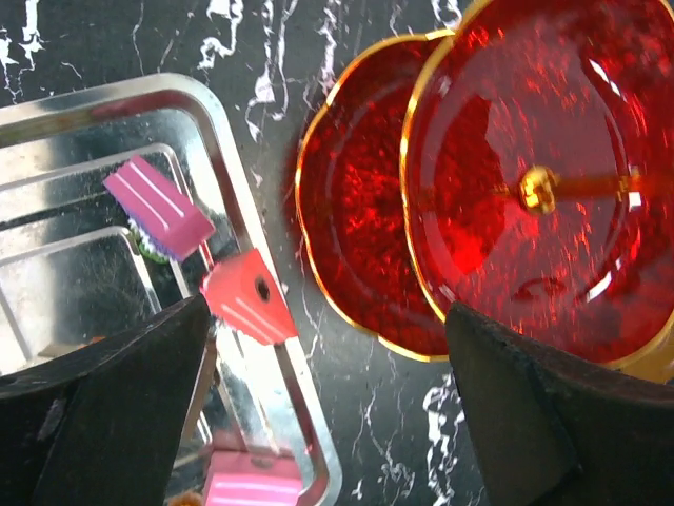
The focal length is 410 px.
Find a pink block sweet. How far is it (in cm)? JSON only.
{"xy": [176, 226], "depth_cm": 23.9}
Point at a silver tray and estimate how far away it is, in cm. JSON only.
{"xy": [78, 284], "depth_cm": 27.2}
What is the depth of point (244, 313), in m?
0.265
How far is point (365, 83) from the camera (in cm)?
29.8
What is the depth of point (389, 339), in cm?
29.7
